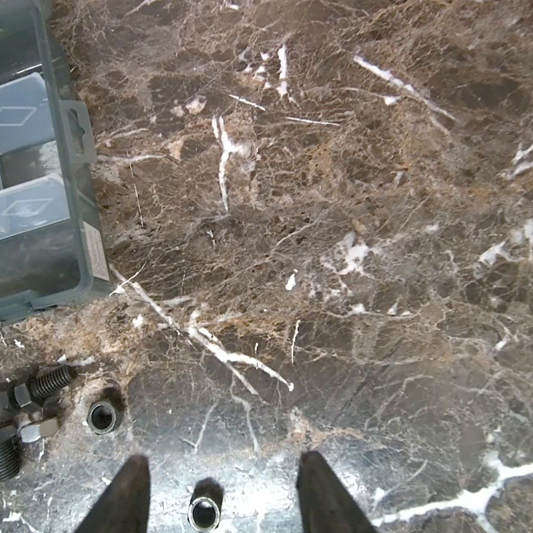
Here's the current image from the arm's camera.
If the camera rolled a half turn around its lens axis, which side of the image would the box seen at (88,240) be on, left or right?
right
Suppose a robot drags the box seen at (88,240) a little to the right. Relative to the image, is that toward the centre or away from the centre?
toward the centre
